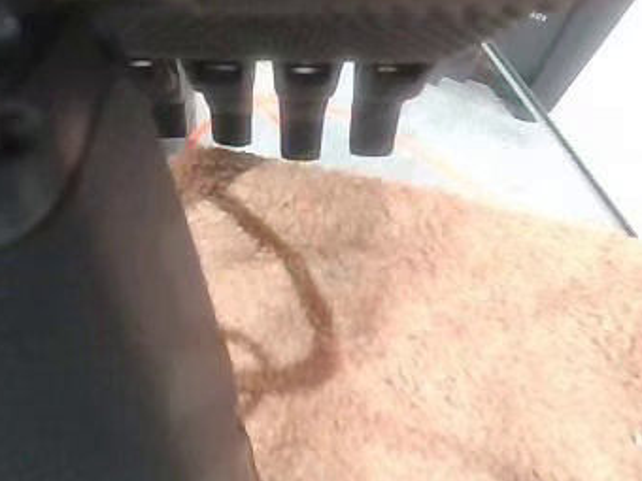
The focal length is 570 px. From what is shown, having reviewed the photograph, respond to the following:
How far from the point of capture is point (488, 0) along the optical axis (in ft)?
0.204

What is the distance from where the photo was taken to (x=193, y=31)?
0.068 meters

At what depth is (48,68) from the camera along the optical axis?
0.049 metres

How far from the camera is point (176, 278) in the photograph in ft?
0.217

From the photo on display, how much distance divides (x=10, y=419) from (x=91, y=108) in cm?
3.2

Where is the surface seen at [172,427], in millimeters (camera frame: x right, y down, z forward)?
(-18, 22, 67)

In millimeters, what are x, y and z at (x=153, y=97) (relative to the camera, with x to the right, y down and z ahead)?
(-35, -30, 114)

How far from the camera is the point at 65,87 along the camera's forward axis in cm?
5.0

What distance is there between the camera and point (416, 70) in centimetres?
10.2

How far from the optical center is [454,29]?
72 millimetres

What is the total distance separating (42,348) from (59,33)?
1.22 inches

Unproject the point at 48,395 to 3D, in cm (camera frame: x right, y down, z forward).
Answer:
(-2.8, 1.6, 5.6)

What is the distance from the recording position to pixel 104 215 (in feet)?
0.177

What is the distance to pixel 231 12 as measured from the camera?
0.200 feet
